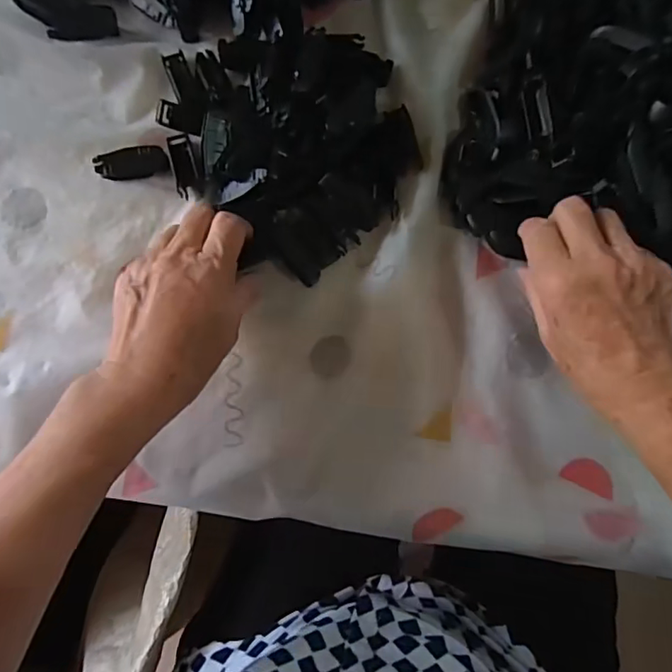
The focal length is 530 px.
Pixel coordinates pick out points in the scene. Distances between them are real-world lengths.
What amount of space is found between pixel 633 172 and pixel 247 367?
296 mm

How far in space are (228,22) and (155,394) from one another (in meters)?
0.278

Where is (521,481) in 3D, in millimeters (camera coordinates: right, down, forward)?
(126, 99, 361)

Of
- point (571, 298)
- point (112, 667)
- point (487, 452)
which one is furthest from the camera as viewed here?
point (112, 667)

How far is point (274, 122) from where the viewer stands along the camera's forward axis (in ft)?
1.175

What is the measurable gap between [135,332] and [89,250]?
0.360 ft

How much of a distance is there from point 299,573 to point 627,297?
32.1 cm

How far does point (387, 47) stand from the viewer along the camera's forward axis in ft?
1.306

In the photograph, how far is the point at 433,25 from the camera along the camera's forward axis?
40.0cm

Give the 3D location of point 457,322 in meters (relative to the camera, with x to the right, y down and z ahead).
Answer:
(0.087, -0.010, 0.378)

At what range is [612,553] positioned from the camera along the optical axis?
0.365 m

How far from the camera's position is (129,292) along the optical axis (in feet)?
1.022

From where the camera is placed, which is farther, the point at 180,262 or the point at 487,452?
the point at 487,452

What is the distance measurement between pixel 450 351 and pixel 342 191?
13.7 centimetres

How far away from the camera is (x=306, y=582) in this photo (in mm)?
435

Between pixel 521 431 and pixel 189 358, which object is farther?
pixel 521 431

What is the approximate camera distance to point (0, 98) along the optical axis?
38.6cm

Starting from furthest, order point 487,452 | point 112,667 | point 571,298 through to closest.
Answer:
point 112,667, point 487,452, point 571,298

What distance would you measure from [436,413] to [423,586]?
176 mm

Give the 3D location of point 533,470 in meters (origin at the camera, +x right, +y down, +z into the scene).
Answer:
(0.135, 0.092, 0.364)

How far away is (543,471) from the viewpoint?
36.4 cm

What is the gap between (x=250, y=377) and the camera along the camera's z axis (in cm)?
37.1

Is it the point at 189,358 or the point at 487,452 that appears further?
the point at 487,452
